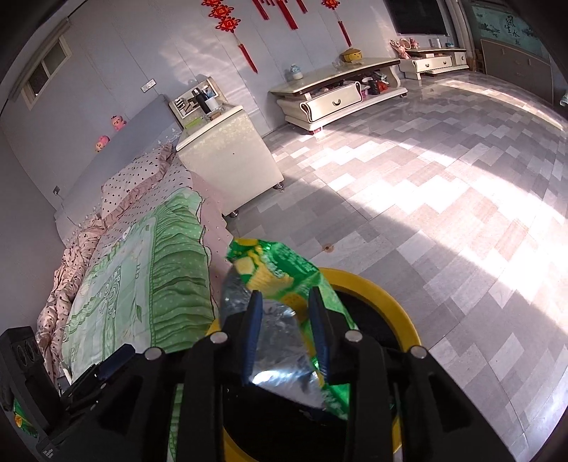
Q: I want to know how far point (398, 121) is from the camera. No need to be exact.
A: Roughly 1.4 metres
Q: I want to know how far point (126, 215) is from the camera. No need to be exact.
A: Roughly 1.3 metres
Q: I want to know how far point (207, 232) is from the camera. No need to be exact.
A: Roughly 0.7 metres
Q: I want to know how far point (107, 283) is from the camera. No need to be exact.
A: Roughly 0.6 metres
